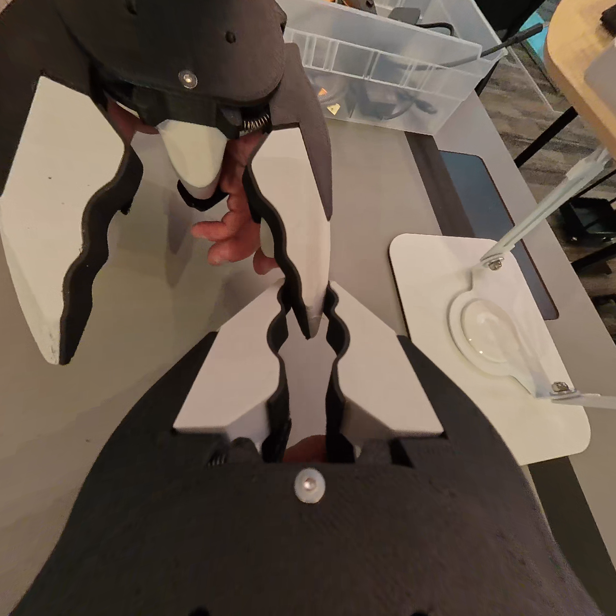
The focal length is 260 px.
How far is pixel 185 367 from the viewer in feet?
0.263

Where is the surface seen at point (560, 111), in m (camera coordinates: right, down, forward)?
(2.208, -1.719, 2.265)

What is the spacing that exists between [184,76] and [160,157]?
20.0 cm

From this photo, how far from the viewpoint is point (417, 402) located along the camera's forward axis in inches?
2.77

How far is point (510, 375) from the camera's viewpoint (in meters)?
0.241

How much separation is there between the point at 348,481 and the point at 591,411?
0.345 metres

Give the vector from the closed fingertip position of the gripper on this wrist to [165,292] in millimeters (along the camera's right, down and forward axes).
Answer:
(-113, 3, 51)

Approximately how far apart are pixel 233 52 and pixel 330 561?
0.148 m

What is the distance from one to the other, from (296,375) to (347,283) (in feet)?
0.324

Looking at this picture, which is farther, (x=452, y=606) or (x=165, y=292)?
(x=165, y=292)

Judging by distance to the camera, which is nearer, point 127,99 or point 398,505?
point 398,505

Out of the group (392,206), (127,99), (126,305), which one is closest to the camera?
(127,99)

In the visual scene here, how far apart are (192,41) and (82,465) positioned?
0.720 ft

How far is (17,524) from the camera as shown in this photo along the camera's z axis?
0.140 metres

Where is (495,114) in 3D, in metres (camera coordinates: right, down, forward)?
(1.446, -1.496, 1.993)

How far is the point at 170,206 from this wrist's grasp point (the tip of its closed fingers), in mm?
168

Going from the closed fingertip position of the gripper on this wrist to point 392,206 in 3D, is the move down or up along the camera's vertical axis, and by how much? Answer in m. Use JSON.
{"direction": "up", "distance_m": 0.102}

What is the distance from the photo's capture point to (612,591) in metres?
0.195

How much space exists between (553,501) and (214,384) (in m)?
0.297

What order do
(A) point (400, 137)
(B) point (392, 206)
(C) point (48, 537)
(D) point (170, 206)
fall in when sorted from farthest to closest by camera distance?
(A) point (400, 137)
(B) point (392, 206)
(D) point (170, 206)
(C) point (48, 537)

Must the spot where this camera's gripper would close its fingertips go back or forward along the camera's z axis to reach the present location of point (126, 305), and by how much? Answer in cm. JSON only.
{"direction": "forward", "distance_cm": 4.2}

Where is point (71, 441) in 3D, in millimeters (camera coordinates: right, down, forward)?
(-144, 82, 158)

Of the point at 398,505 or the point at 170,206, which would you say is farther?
the point at 170,206

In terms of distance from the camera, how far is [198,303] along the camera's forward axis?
0.679ft

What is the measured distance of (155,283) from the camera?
20.5 centimetres

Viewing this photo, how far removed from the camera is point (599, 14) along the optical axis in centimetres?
14.0

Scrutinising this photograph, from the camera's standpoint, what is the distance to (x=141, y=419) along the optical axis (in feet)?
0.214
